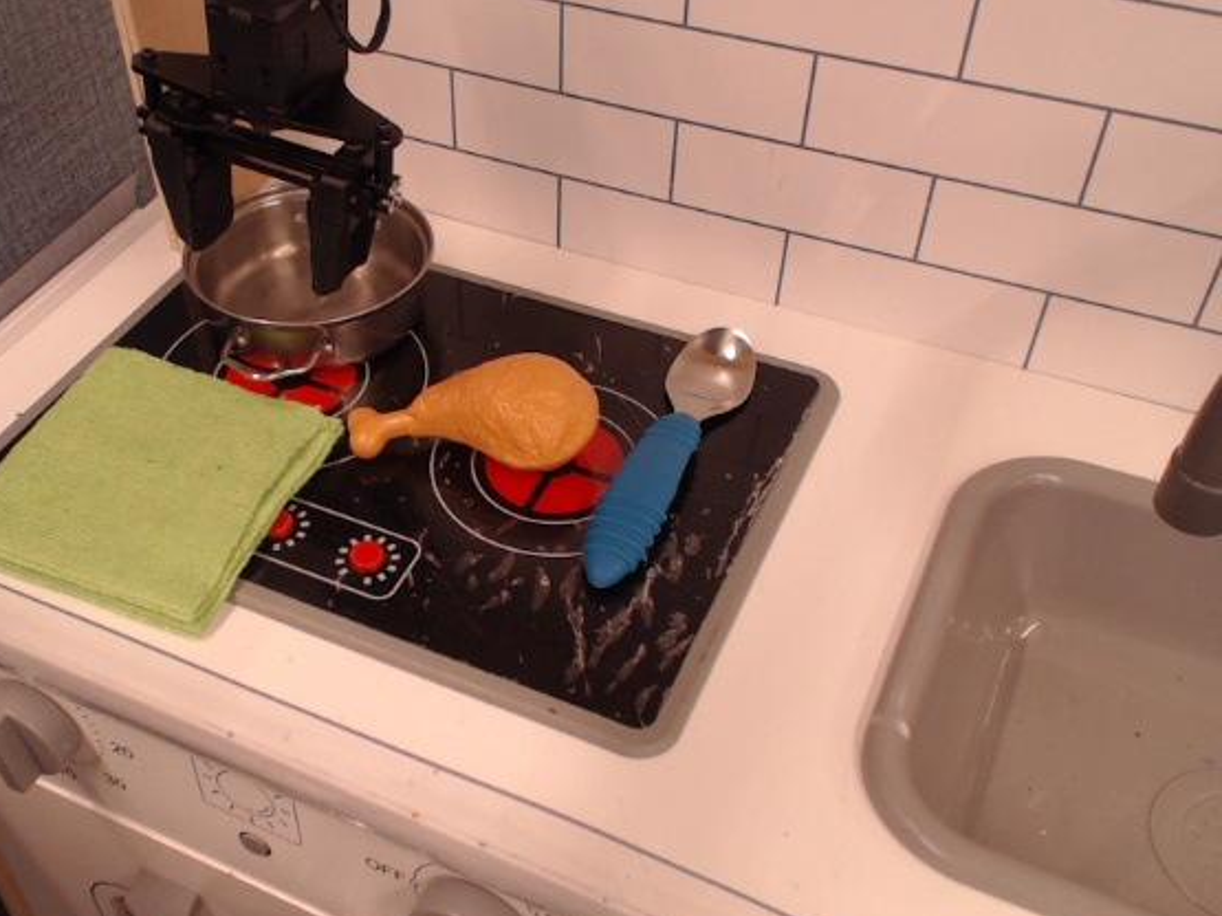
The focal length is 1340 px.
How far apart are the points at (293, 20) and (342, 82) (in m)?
0.041
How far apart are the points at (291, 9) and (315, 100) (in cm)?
3.7
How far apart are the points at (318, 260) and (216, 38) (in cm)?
8.1
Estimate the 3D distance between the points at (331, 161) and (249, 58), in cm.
4.5
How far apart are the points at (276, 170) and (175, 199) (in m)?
0.044
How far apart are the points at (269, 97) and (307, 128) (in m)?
0.015
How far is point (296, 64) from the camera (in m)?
0.441
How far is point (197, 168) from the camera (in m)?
0.483
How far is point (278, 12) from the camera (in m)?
0.421
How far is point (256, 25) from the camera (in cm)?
42.7
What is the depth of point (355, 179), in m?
0.454
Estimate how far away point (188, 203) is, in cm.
48.6
